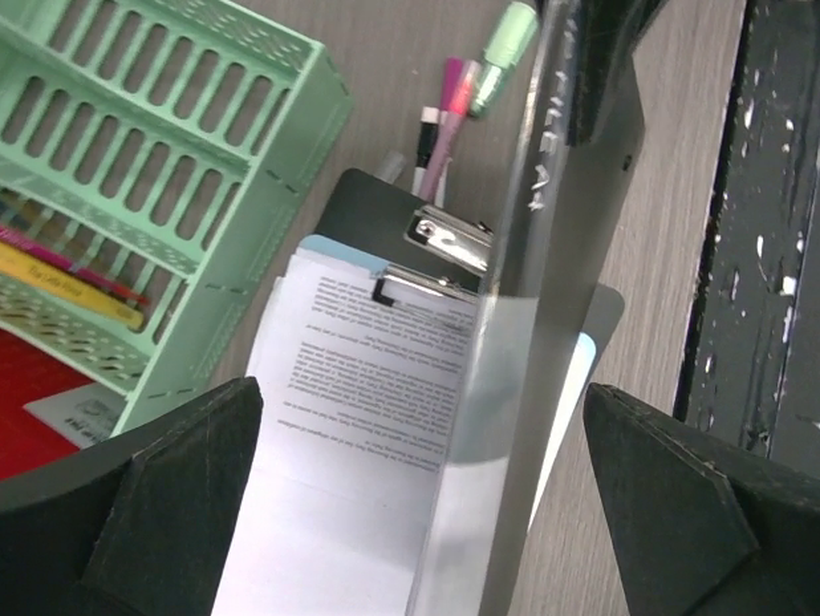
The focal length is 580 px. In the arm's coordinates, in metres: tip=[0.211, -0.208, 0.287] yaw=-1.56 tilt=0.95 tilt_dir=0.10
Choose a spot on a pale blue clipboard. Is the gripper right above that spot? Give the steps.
Pale blue clipboard: pixel (312, 244)
Where the gripper would land: (467, 371)
Error right in the picture ≈ -0.107 m
Error up in the picture ≈ 0.088 m
Picture right, in the arm's axes = (cos(yaw), sin(yaw)) = (cos(-1.56), sin(-1.56)) = (0.011, -1.000)
Picture up, in the arm's axes = (-sin(yaw), cos(yaw)) = (1.000, 0.011)
Move = error right × picture right + error up × picture up = -0.107 × (0.011, -1.000) + 0.088 × (1.000, 0.011) = (0.087, 0.108) m
Goal = tip + move = (0.211, -0.208) + (0.087, 0.108) = (0.298, -0.100) m
Distance to move = √(0.087² + 0.108²) = 0.139 m
Lined up (within 0.02 m)? 0.139 ≥ 0.02, so no
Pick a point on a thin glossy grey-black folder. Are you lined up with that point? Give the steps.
Thin glossy grey-black folder: pixel (543, 252)
Where the gripper would land: (467, 371)
Error right in the picture ≈ 0.031 m
Error up in the picture ≈ 0.033 m
Picture right, in the arm's axes = (cos(yaw), sin(yaw)) = (cos(-1.56), sin(-1.56)) = (0.011, -1.000)
Picture up, in the arm's axes = (-sin(yaw), cos(yaw)) = (1.000, 0.011)
Move = error right × picture right + error up × picture up = 0.031 × (0.011, -1.000) + 0.033 × (1.000, 0.011) = (0.033, -0.031) m
Goal = tip + move = (0.211, -0.208) + (0.033, -0.031) = (0.244, -0.239) m
Distance to move = √(0.033² + (-0.031)²) = 0.045 m
Lined up (within 0.02 m)? 0.045 ≥ 0.02, so no
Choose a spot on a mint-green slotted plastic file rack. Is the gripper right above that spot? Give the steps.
Mint-green slotted plastic file rack: pixel (132, 145)
Where the gripper would land: (467, 371)
Error right in the picture ≈ -0.260 m
Error up in the picture ≈ 0.176 m
Picture right, in the arm's axes = (cos(yaw), sin(yaw)) = (cos(-1.56), sin(-1.56)) = (0.011, -1.000)
Picture up, in the arm's axes = (-sin(yaw), cos(yaw)) = (1.000, 0.011)
Move = error right × picture right + error up × picture up = -0.260 × (0.011, -1.000) + 0.176 × (1.000, 0.011) = (0.173, 0.262) m
Goal = tip + move = (0.211, -0.208) + (0.173, 0.262) = (0.384, 0.054) m
Distance to move = √(0.173² + 0.262²) = 0.314 m
Lined up (within 0.02 m)? 0.314 ≥ 0.02, so no
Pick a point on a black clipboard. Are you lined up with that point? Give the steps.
Black clipboard: pixel (352, 211)
Where the gripper would land: (467, 371)
Error right in the picture ≈ -0.080 m
Error up in the picture ≈ 0.113 m
Picture right, in the arm's axes = (cos(yaw), sin(yaw)) = (cos(-1.56), sin(-1.56)) = (0.011, -1.000)
Picture up, in the arm's axes = (-sin(yaw), cos(yaw)) = (1.000, 0.011)
Move = error right × picture right + error up × picture up = -0.080 × (0.011, -1.000) + 0.113 × (1.000, 0.011) = (0.112, 0.081) m
Goal = tip + move = (0.211, -0.208) + (0.112, 0.081) = (0.323, -0.127) m
Distance to move = √(0.112² + 0.081²) = 0.138 m
Lined up (within 0.02 m)? 0.138 ≥ 0.02, so no
